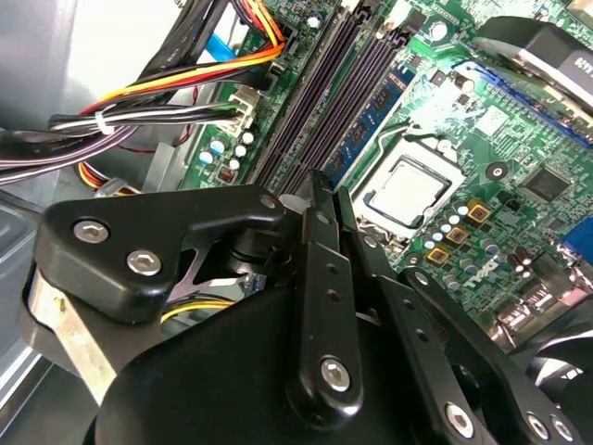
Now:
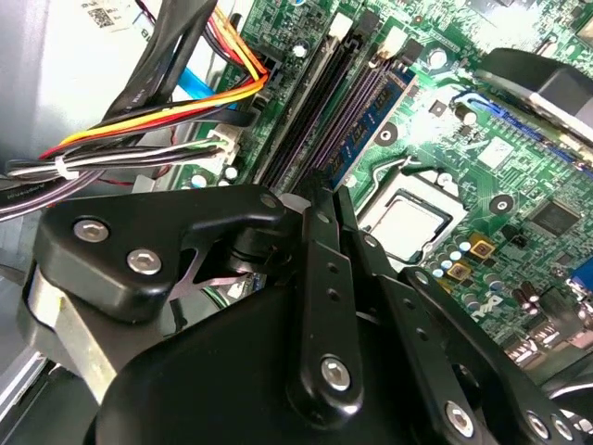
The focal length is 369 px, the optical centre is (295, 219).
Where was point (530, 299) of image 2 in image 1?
[523, 262]
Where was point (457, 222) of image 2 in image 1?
[455, 187]
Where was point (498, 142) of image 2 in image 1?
[493, 111]
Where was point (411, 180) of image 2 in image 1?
[414, 146]
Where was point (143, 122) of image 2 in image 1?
[174, 81]
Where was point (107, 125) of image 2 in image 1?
[144, 83]
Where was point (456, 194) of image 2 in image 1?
[455, 160]
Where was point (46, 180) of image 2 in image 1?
[85, 134]
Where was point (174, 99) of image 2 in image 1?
[202, 61]
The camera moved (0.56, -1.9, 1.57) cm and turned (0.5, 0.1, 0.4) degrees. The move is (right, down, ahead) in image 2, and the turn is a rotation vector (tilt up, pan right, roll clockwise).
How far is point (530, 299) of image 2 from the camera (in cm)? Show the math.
Match in image 1: (523, 262)
Lens distortion: small
Corrected for the turn = (523, 262) rotated by (-0.5, -0.1, -0.4) degrees = (523, 264)
Disparity in y = 264 - 299 = -35 px
Pixels from centre = 264 - 219 = 45 px
Depth = (focal length × move down - pixels from centre × move ahead) / disparity = (369 × (-1.9) - 45 × 1.57) / (-35) = (-701.1 - 70.65) / (-35) = -771.75 / (-35) = 22.1 cm
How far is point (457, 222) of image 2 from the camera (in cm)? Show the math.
Match in image 1: (455, 187)
Lens distortion: small
Corrected for the turn = (455, 187) rotated by (-0.5, -0.1, -0.4) degrees = (454, 189)
Disparity in y = 189 - 222 = -33 px
Pixels from centre = 189 - 219 = -30 px
Depth = (focal length × move down - pixels from centre × move ahead) / disparity = (369 × (-1.9) - (-30) × 1.57) / (-33) = (-701.1 - (-47.1)) / (-33) = -654 / (-33) = 19.8 cm
